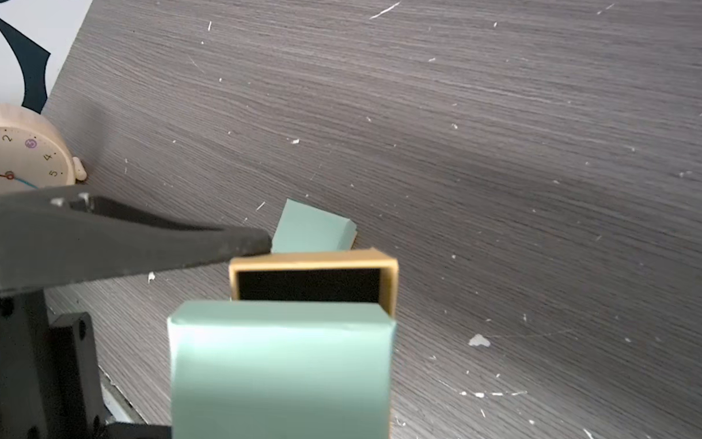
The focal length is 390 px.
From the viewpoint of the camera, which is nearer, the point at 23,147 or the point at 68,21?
the point at 23,147

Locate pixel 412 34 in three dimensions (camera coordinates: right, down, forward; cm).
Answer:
(4.3, -13.0, 31.6)

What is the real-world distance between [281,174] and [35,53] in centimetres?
46.2

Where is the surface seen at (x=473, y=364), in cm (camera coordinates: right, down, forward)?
(7.0, 8.1, 23.9)

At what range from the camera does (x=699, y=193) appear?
0.229 m

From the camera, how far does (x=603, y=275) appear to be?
0.231 metres

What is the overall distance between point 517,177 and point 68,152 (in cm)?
42.3

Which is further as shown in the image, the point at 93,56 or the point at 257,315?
the point at 93,56

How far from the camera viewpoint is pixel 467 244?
0.851 ft

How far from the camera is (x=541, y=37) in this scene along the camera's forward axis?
0.921 feet

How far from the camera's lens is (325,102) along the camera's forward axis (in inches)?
12.94

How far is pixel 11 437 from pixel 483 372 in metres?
0.226

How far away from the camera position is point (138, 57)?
1.468 ft

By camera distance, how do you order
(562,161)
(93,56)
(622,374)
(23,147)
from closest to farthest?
(622,374)
(562,161)
(23,147)
(93,56)

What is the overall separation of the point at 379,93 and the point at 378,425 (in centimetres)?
26.5

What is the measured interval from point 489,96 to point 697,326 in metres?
0.160

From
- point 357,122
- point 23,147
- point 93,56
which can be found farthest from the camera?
point 93,56

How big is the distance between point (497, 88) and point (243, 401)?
0.261 meters

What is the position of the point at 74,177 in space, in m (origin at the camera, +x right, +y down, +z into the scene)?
(-0.316, -0.045, 0.399)

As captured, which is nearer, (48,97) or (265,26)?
(265,26)

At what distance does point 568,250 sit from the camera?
0.789 ft

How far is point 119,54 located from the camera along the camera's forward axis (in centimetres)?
46.7

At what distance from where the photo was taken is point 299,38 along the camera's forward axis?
0.357 meters
